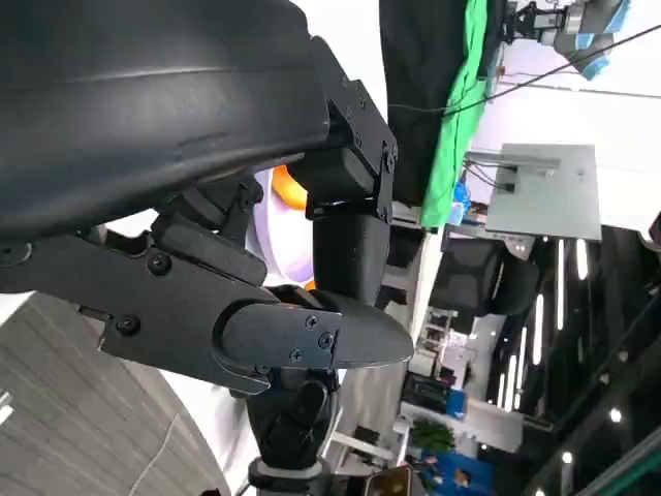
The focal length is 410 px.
Tell me how far into the scene the spot at 567,153 sits, measured from the camera. (Unit: meters) Tell me briefly. Answer: Roughly 1.56m.
What's the depth to the spot at 459,276 in meters? Tell me briefly. Answer: I'd estimate 2.16m.
Identify the one closer to the camera: the spot at 495,52 or the spot at 532,428. Tell me briefly. Answer: The spot at 495,52 is closest.
How far off is the spot at 566,290 from whoever took this picture in meters? Tell me briefly. Answer: It's 5.08m away.
distance camera the spot at 605,354
(Unit: meters) Tell me briefly. Answer: Looks like 4.31m.
Depth reading at the spot at 412,408 in meters? Tell me briefly. Answer: The depth is 5.86m.
Can you estimate how far the spot at 532,428 is from the spot at 412,408 in meters? Tell me briefly. Answer: 1.57m or so.
